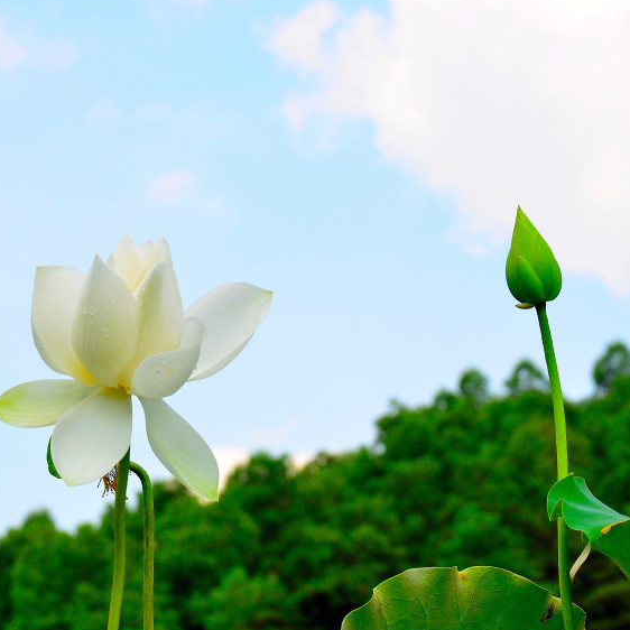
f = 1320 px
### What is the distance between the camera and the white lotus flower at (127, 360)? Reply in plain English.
The white lotus flower at (127, 360) is at a depth of 108.9 centimeters.

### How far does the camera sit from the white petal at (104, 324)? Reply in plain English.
From the viewpoint of this photo, the white petal at (104, 324) is 107.9 centimeters away.

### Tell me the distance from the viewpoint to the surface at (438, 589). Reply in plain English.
Measured from the camera, the surface at (438, 589) is 131.6 centimeters away.

